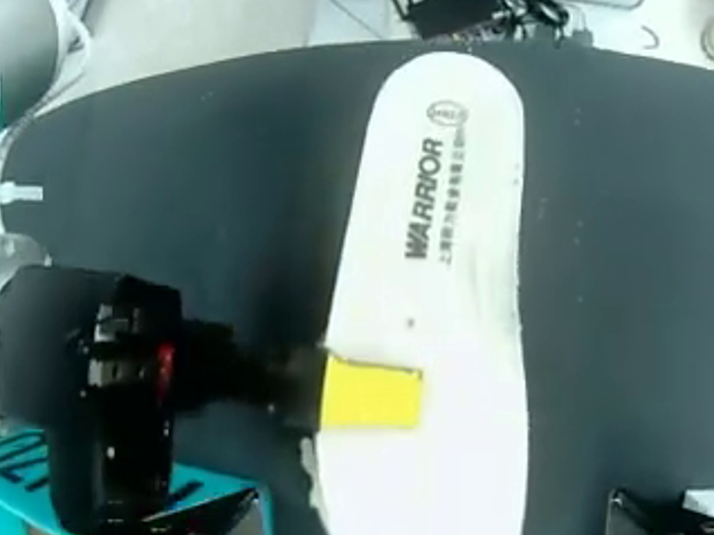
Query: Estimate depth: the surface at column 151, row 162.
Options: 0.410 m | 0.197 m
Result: 0.410 m
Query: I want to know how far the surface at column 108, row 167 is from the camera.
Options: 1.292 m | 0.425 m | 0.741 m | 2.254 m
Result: 0.425 m
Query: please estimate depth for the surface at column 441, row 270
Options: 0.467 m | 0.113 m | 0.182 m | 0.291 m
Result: 0.182 m
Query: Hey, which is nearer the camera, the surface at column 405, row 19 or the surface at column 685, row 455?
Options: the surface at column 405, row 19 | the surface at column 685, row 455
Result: the surface at column 685, row 455
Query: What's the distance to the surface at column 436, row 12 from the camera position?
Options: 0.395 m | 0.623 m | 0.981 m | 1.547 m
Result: 0.981 m
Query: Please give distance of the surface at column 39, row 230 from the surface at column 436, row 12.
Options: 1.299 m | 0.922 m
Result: 0.922 m
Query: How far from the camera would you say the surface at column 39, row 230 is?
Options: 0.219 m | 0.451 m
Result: 0.451 m
